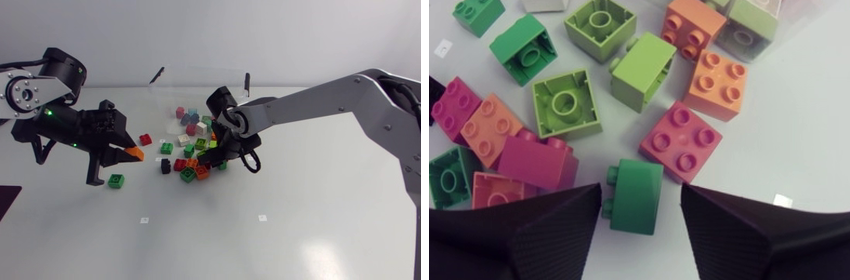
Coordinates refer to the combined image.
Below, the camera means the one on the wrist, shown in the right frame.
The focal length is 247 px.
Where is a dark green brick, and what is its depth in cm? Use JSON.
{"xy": [636, 194], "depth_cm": 10.2}
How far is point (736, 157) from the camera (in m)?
0.14
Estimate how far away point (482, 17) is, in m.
0.14
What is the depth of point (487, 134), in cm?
11.4
